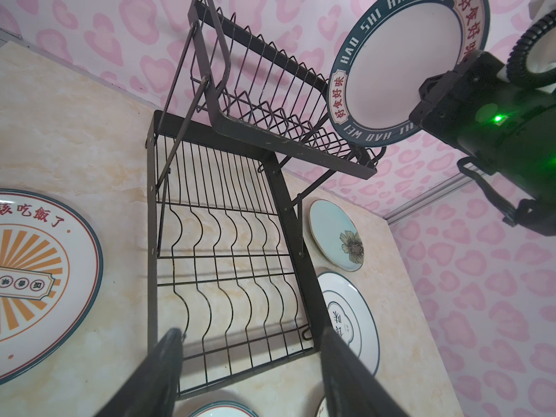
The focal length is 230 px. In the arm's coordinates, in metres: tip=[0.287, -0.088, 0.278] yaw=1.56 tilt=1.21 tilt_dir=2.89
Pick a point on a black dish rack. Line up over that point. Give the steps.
Black dish rack: pixel (231, 275)
Where the gripper would land: (129, 382)
Offset right in the image ≈ 0.122 m
Offset up in the image ≈ 0.148 m
Image right, in the arm's axes = (cos(yaw), sin(yaw)) = (cos(1.56), sin(1.56)) = (0.011, 1.000)
Image up, in the arm's axes = (-sin(yaw), cos(yaw)) = (-1.000, 0.011)
Move = offset right * image right + offset up * image up = 0.122 * (0.011, 1.000) + 0.148 * (-1.000, 0.011) = (-0.147, 0.124) m
Target = tip + move = (0.287, -0.088) + (-0.147, 0.124) = (0.140, 0.036) m
Length of the move = sqrt((-0.147)^2 + 0.124^2) = 0.192 m
Already lined up (within 0.02 m)? 0.192 >= 0.02, so no
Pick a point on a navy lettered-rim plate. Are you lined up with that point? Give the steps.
Navy lettered-rim plate: pixel (426, 33)
Where the gripper would land: (129, 382)
Offset right in the image ≈ 0.188 m
Offset up in the image ≈ 0.328 m
Image right, in the arm's axes = (cos(yaw), sin(yaw)) = (cos(1.56), sin(1.56)) = (0.011, 1.000)
Image up, in the arm's axes = (-sin(yaw), cos(yaw)) = (-1.000, 0.011)
Move = offset right * image right + offset up * image up = 0.188 * (0.011, 1.000) + 0.328 * (-1.000, 0.011) = (-0.326, 0.192) m
Target = tip + move = (0.287, -0.088) + (-0.326, 0.192) = (-0.039, 0.104) m
Length of the move = sqrt((-0.326)^2 + 0.192^2) = 0.378 m
Lined up (within 0.02 m)? 0.378 >= 0.02, so no
